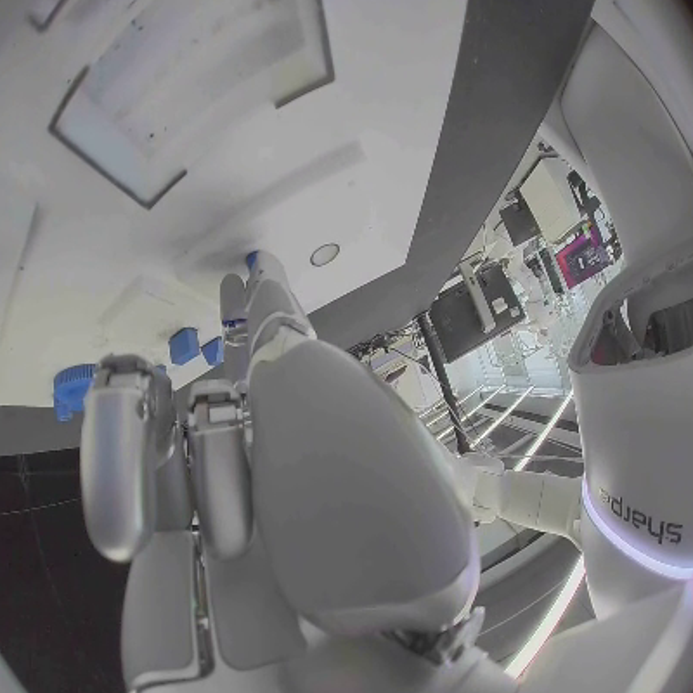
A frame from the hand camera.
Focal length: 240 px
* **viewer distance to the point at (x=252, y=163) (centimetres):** 8
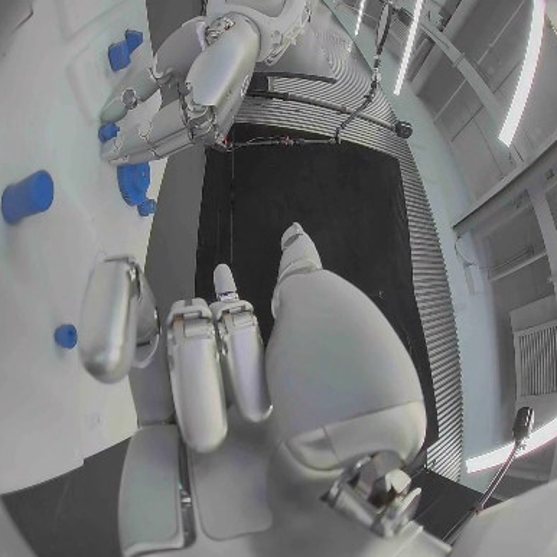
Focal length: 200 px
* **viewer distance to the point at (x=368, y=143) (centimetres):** 128
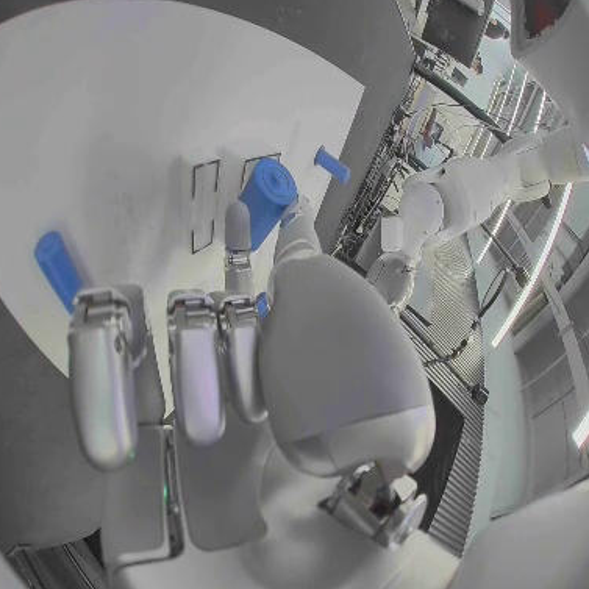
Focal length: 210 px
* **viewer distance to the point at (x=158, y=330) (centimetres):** 16
